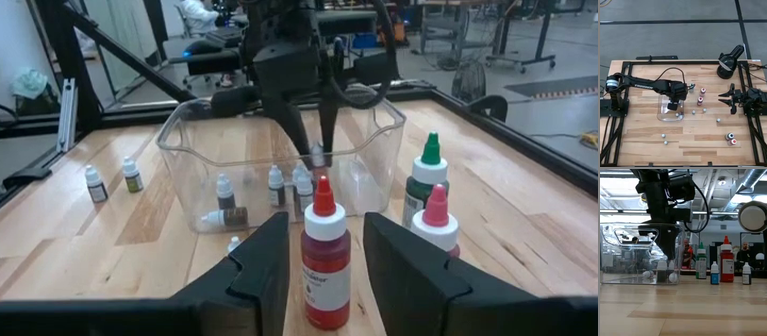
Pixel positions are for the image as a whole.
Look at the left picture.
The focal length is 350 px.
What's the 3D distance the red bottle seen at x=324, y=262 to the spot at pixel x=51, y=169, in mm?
About 523 mm
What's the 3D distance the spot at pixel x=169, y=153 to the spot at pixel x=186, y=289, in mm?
About 268 mm
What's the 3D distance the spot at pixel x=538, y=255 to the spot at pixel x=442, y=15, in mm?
About 3902 mm
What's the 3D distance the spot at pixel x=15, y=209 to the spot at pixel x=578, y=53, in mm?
About 4682 mm
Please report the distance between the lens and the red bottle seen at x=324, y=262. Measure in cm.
About 22.8 cm
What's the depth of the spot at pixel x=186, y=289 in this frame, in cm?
About 6.2 cm
